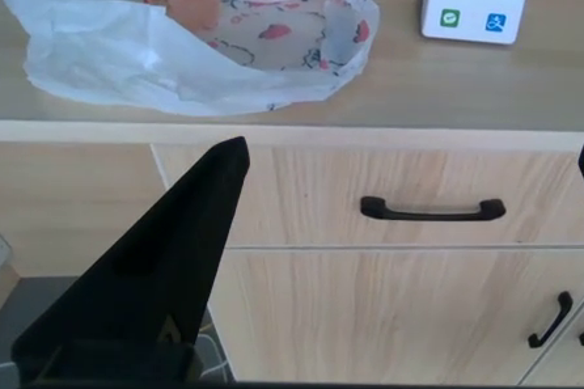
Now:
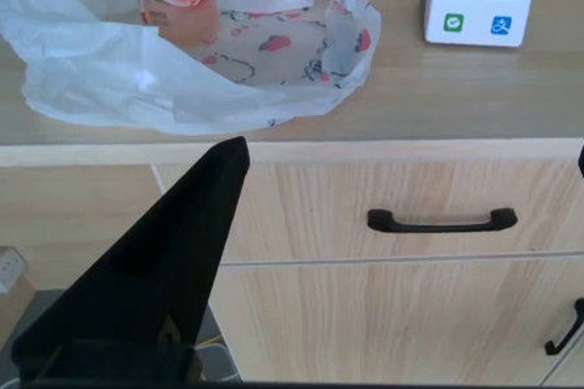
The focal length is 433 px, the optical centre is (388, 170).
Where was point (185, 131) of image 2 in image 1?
[185, 112]
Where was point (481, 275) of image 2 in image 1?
[469, 266]
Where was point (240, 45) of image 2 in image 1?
[240, 32]
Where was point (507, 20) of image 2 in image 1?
[501, 17]
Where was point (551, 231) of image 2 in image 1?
[538, 223]
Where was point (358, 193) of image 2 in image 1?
[352, 179]
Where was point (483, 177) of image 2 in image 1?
[474, 167]
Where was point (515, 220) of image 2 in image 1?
[503, 211]
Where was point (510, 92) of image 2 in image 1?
[502, 87]
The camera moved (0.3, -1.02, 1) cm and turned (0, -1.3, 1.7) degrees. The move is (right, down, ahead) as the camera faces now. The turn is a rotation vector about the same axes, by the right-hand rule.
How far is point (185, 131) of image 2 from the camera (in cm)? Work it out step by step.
Same point in image 1: (185, 112)
Lens distortion: small
Corrected for the turn = (185, 112) rotated by (0, 1.3, -1.7) degrees = (195, 118)
Parallax in y = 118 - 131 = -13 px
Pixels from centre = 118 - 170 = -52 px
Depth = (focal length × move down - pixels from centre × move ahead) / parallax = (433 × (-1.02) - (-52) × 1) / (-13) = (-441.66 - (-52)) / (-13) = -389.66 / (-13) = 30.0 cm
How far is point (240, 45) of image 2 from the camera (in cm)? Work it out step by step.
Same point in image 1: (240, 32)
Lens distortion: small
Corrected for the turn = (240, 32) rotated by (0, 1.3, -1.7) degrees = (247, 37)
Parallax in y = 37 - 45 = -8 px, too small to triangulate
Depth by eye ≈ 40.9 cm
